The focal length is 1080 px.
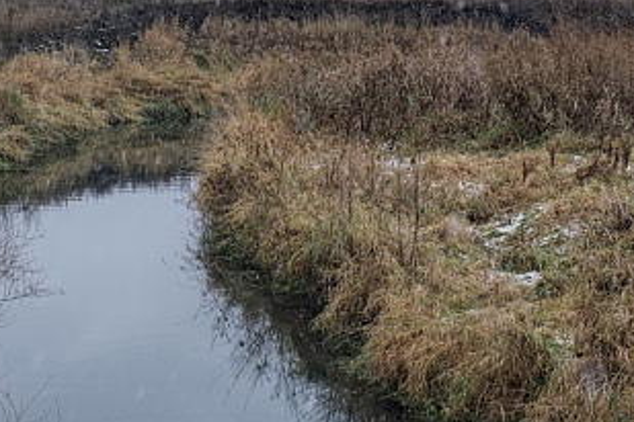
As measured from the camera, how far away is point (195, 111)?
72.3ft

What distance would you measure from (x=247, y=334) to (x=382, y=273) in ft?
5.17

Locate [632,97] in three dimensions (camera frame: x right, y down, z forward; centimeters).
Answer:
(414, -149, 1402)

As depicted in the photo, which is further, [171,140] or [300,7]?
[300,7]

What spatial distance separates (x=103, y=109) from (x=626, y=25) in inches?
492

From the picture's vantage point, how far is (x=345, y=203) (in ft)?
36.4

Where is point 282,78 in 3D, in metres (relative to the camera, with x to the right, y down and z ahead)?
(-0.59, -2.25, 18.42)

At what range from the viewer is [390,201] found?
11225 millimetres

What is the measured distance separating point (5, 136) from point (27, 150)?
1.53 feet

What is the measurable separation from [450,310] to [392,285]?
800 mm

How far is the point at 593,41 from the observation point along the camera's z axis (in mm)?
16918

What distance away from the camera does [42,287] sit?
11.8 m

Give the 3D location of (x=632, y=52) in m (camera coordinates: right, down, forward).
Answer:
(4.83, -2.43, 16.31)

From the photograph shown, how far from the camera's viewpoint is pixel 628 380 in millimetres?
7110

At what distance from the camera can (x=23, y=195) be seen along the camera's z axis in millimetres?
15916

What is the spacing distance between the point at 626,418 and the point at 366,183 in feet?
18.2

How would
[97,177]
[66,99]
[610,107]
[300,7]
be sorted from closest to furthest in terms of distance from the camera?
[610,107] → [97,177] → [66,99] → [300,7]

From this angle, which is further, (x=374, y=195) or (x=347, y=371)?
(x=374, y=195)

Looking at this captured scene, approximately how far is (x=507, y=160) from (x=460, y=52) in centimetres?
521

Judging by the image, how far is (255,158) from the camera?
1361cm

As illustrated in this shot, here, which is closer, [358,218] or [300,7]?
[358,218]

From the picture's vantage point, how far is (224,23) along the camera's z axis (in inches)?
1005

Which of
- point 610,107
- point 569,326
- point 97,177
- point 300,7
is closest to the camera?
point 569,326
